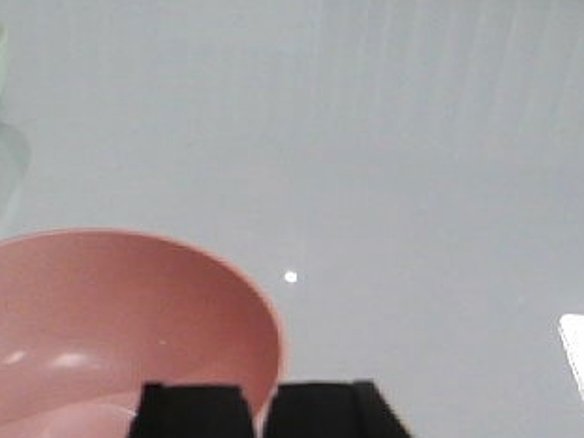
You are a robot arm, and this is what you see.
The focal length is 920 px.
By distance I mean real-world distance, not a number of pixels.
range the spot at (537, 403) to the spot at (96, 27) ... 18.0 in
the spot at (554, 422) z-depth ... 15.1 in
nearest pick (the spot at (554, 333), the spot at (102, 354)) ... the spot at (102, 354)
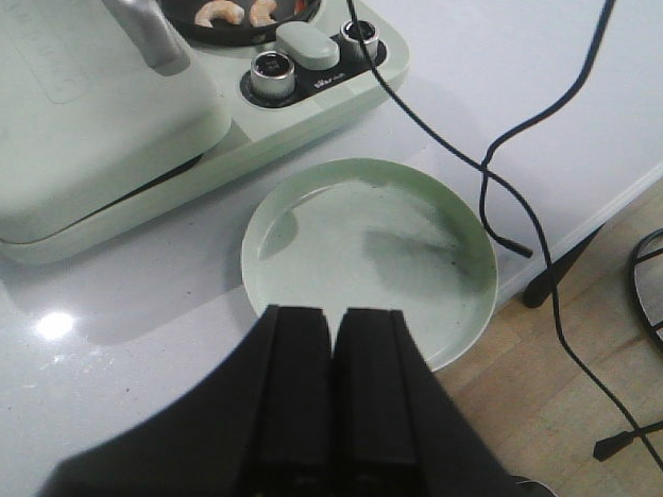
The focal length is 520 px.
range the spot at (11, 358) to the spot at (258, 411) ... 13.2 in
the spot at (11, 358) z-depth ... 13.5 in
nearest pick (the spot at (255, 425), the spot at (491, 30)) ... the spot at (255, 425)
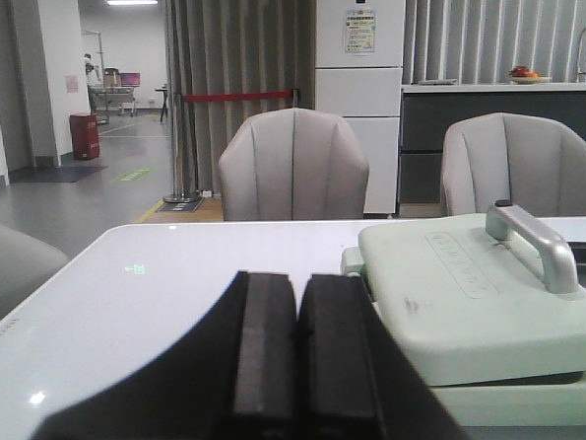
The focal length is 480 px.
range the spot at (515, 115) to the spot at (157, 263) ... 45.0 in
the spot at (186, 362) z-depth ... 3.1 in
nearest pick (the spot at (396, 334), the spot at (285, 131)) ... the spot at (396, 334)
